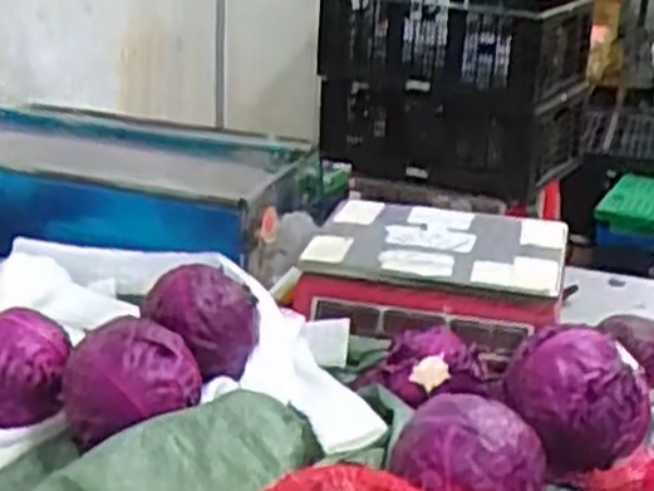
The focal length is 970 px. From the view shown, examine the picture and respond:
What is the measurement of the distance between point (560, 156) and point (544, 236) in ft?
4.490

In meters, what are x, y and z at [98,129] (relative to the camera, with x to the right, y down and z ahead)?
(-0.361, -0.183, 1.528)

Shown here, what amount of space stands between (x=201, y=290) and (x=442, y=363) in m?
0.260

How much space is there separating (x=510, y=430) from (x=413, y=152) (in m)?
2.155

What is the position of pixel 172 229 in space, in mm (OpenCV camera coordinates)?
(-197, -21, 1239)

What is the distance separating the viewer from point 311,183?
54.58 inches

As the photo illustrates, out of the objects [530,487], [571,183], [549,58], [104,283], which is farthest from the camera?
[571,183]

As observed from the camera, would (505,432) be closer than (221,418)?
Yes

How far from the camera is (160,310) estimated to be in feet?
3.427

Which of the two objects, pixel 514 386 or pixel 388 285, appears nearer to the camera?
pixel 514 386

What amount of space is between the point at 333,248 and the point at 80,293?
33.9 cm

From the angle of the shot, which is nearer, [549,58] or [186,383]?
[186,383]

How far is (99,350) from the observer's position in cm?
92.2

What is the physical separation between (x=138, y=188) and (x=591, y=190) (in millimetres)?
1803

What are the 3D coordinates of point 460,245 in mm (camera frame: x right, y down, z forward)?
(160, 0, 1180)

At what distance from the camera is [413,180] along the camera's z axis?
8.221ft

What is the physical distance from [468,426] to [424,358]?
0.517 ft

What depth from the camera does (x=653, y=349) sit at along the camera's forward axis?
0.994 metres

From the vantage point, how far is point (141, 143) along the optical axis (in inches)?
57.86

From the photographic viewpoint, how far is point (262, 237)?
1.247 meters

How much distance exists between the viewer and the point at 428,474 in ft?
2.607

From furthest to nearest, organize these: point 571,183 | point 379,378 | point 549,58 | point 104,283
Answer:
point 571,183 > point 549,58 > point 104,283 > point 379,378

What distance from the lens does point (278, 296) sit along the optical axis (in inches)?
46.65
